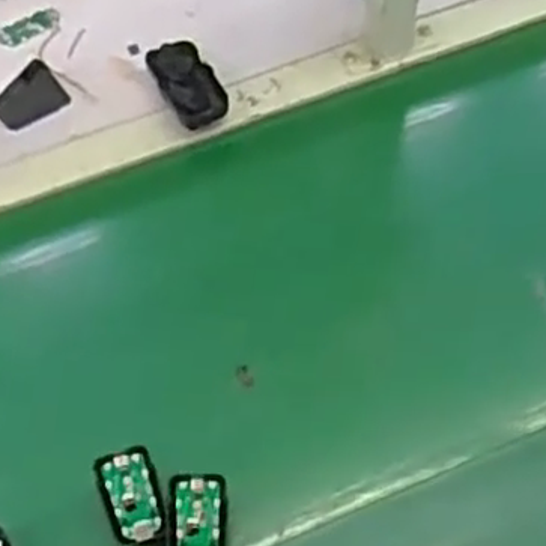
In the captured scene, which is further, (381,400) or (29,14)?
(29,14)

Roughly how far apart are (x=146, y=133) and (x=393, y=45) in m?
0.256

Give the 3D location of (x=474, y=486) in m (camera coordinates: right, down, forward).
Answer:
(0.155, 0.164, 0.736)

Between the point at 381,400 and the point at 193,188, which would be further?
the point at 193,188

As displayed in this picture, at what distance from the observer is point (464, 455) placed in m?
0.780

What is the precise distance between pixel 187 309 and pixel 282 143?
7.79 inches

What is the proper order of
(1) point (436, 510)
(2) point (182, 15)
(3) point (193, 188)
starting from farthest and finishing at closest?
(2) point (182, 15), (3) point (193, 188), (1) point (436, 510)

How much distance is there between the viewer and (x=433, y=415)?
0.802m

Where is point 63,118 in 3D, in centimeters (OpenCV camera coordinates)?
(-20.6, -15.1, 99.3)

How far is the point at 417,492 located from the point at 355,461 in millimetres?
66

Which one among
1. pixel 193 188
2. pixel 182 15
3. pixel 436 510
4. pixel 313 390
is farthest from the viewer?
pixel 182 15

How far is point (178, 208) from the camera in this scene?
90.6 centimetres

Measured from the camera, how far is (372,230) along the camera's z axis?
89.0cm

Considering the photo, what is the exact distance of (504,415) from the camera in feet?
2.607

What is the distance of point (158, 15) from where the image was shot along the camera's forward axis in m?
1.066

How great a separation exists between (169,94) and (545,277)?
0.398m

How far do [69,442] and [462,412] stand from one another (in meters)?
0.324

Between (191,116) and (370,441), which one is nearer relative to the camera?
(370,441)

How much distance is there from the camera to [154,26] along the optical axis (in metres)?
1.057

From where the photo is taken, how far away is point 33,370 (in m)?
0.825

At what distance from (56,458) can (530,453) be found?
0.380 metres

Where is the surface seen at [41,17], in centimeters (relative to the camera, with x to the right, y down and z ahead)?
(-24.6, -26.9, 108.4)

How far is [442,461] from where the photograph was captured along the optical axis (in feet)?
2.539
